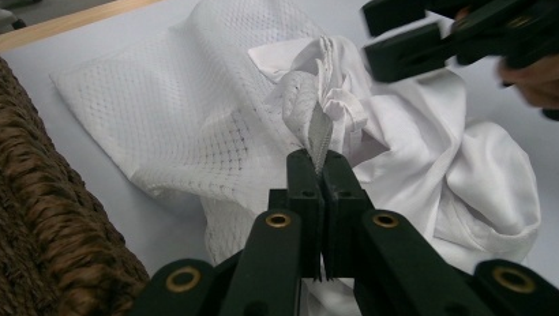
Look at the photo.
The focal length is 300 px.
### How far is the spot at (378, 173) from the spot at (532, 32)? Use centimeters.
The distance is about 10 centimeters.

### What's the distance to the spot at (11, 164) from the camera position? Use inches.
The depth is 3 inches.

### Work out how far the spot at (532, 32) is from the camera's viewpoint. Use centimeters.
14 centimeters from the camera.

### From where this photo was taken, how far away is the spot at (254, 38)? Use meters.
About 0.32 meters from the camera.

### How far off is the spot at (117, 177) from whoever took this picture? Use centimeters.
It's 21 centimeters away.

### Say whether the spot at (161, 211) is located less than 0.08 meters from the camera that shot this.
No.

